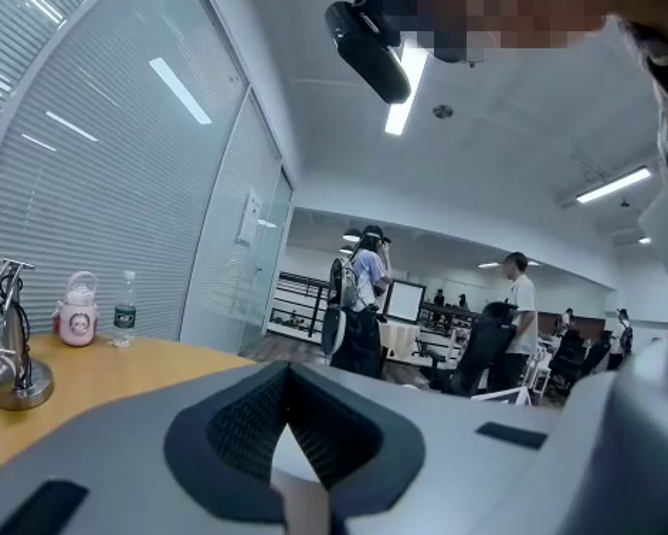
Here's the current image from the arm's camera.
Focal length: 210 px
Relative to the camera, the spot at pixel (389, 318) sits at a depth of 2.5 metres.
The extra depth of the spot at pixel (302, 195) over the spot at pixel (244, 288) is 1.3 metres.
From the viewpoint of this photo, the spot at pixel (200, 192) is 1.0 metres away.
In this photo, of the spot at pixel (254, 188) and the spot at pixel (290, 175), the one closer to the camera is the spot at pixel (254, 188).
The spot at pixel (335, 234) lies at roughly 4.7 metres from the camera.
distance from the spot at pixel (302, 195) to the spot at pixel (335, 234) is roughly 1.5 metres
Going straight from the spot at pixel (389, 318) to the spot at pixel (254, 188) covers 2.0 metres.
